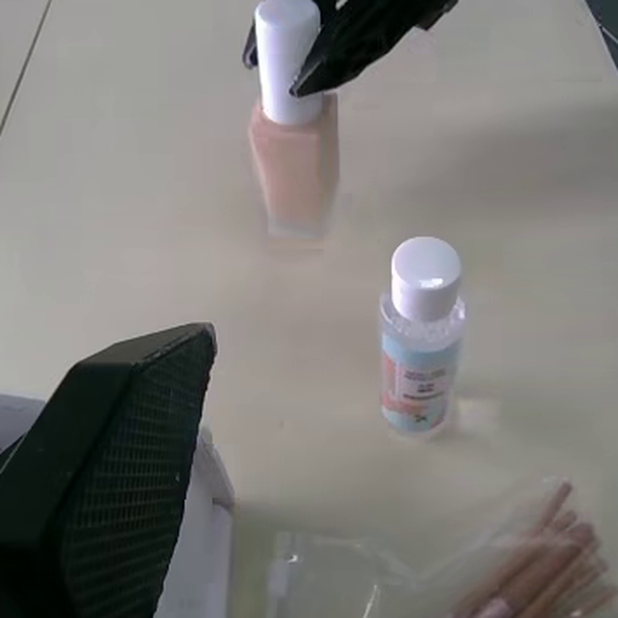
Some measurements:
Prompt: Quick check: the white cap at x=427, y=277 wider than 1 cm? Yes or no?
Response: yes

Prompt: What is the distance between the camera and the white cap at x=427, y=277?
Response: Maybe 8.7 in.

